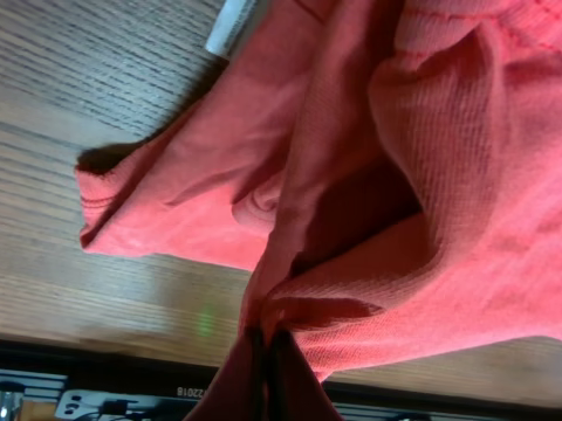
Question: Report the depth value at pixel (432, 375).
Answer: About 37.8 cm.

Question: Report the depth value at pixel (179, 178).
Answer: About 13.6 cm.

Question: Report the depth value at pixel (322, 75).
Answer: About 10.9 cm.

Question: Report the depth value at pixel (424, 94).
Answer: About 10.0 cm.

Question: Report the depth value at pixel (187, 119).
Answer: About 13.2 cm.

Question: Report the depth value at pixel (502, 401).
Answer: About 46.8 cm.

